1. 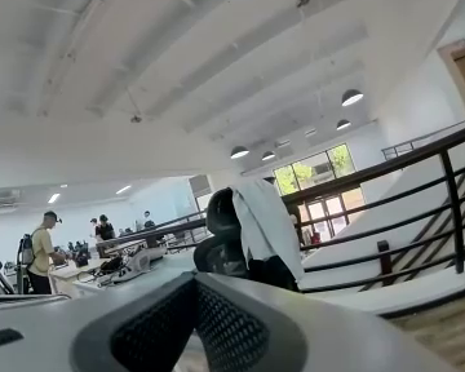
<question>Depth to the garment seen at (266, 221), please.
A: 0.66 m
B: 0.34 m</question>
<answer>A</answer>
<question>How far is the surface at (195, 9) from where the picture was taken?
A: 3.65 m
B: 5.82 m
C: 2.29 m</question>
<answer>C</answer>
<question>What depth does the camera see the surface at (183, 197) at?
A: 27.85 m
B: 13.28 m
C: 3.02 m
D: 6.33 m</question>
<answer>D</answer>
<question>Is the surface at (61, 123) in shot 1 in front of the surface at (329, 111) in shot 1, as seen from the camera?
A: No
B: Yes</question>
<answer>B</answer>
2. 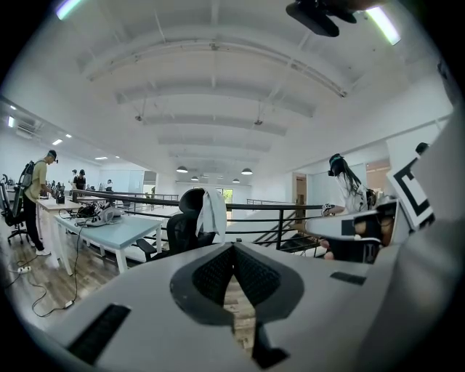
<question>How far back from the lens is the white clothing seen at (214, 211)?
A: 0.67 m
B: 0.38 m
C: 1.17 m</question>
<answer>A</answer>
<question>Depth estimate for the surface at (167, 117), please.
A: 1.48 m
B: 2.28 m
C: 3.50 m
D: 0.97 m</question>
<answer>C</answer>
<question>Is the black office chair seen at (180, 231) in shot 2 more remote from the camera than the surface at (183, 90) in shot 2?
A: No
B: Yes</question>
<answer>A</answer>
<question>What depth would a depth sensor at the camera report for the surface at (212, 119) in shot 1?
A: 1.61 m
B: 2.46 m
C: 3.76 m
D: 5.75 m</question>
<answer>D</answer>
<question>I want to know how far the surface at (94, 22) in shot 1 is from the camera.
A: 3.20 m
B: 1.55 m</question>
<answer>B</answer>
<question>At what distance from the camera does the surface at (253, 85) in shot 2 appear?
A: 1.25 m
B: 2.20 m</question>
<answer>B</answer>
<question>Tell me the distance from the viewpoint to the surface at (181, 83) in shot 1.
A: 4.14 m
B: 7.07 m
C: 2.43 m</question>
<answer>A</answer>
